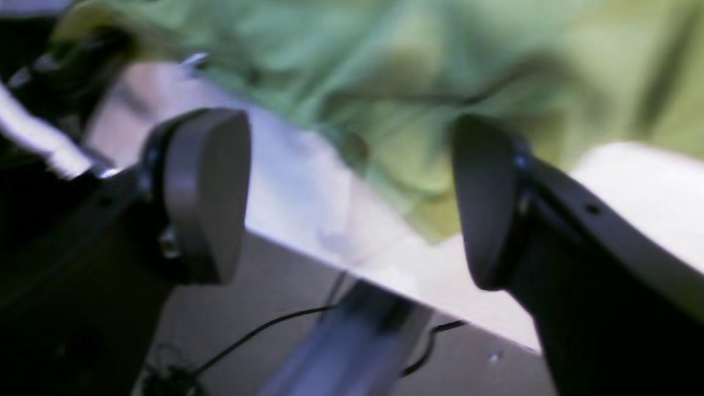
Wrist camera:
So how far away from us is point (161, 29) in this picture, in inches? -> Roughly 10.4 inches.
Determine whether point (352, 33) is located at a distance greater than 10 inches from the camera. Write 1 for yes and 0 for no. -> 0
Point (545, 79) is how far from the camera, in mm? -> The depth is 176 millimetres.
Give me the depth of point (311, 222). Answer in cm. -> Around 27.7 centimetres.
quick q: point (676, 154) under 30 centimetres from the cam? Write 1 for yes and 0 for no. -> 1
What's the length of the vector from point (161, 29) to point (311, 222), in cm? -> Around 16.5 centimetres.
